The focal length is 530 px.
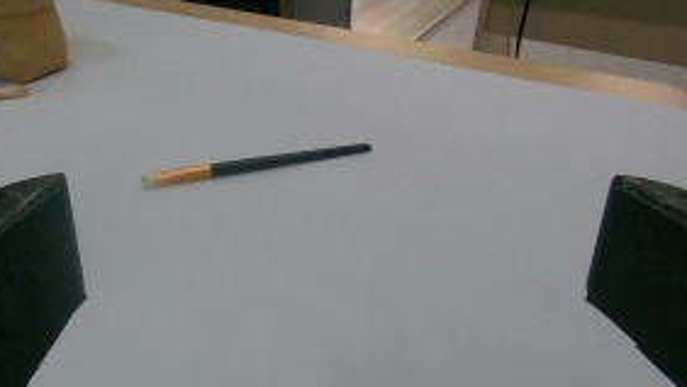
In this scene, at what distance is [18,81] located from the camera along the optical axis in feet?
1.447

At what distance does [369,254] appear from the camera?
0.912ft

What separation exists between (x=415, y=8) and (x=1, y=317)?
10.186 ft

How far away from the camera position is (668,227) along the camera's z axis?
0.261 feet

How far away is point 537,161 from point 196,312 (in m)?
0.239

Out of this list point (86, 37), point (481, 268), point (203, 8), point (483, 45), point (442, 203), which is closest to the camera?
point (481, 268)

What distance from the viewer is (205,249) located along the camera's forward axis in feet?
0.911

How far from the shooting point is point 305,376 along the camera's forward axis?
0.707 feet

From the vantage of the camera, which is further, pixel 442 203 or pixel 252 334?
pixel 442 203

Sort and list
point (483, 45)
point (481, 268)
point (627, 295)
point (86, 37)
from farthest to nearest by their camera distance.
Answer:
point (483, 45) → point (86, 37) → point (481, 268) → point (627, 295)

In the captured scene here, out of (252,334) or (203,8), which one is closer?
(252,334)

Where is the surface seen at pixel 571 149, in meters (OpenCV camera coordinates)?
(0.154, -0.029, 0.371)

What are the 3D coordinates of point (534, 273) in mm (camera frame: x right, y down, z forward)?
(95, 40, 270)

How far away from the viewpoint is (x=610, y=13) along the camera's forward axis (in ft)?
4.796

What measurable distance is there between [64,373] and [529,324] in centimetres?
20.3

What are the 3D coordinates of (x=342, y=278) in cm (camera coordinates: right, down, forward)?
(-0.1, 4.2, 26.3)

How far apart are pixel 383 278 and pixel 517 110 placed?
0.720 feet

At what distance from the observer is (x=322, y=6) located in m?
2.027

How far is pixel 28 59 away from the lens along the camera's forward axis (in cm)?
43.4

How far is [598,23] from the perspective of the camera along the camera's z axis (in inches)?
58.45

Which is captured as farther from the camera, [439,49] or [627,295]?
[439,49]

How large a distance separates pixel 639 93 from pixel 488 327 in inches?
14.16

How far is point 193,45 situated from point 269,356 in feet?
1.276
